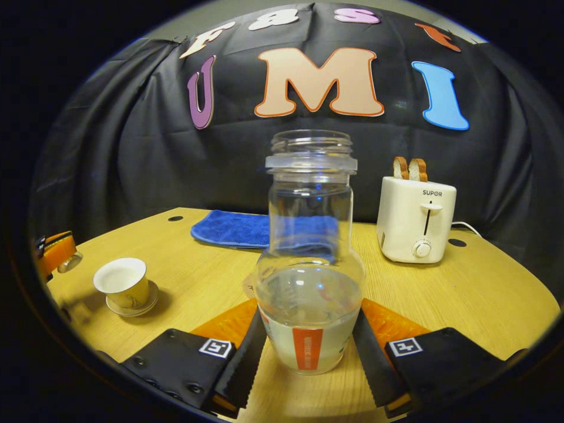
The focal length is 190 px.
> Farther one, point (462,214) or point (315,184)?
point (462,214)
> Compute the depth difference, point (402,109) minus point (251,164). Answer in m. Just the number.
-0.192
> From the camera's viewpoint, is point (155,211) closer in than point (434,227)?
nope
